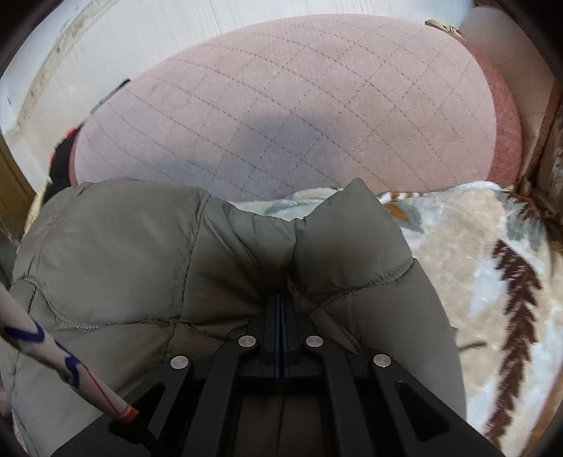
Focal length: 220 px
Quick one: depth of the spot at <356, 156>, in centimeters? Round it. 19
Tell me the distance from the camera to the spot at <179, 250>. (in centimeters) Round it. 13
The spot at <360, 370> nearer to the lens than the spot at <257, 145>? Return a boolean. True
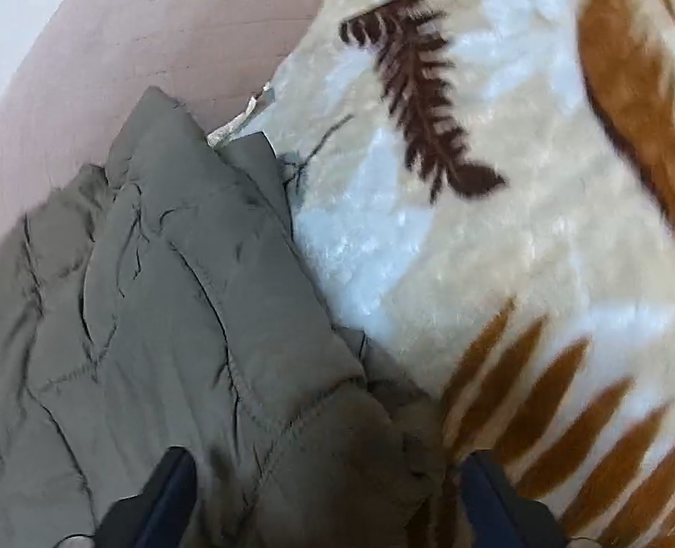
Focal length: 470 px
Quick one: depth of the spot at <297, 226>, in centimeters? Round it. 25
Tell me the distance from the camera to the spot at <520, 94>. (in centimeters) Round it. 19
The spot at <362, 410> nearer to the lens than the spot at <592, 138>? Return a boolean. True
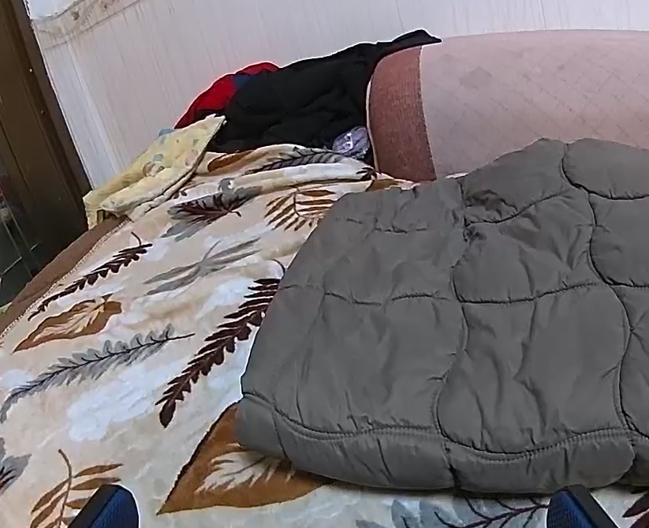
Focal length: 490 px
Quick one: depth of the spot at <517, 492>, in centimeters? Round it. 23
Tell me the distance from the camera to the spot at <104, 51>. (in centimeters) Round it. 117
The spot at <519, 512> nearer to the lens than the spot at <11, 5>? Return a boolean. True
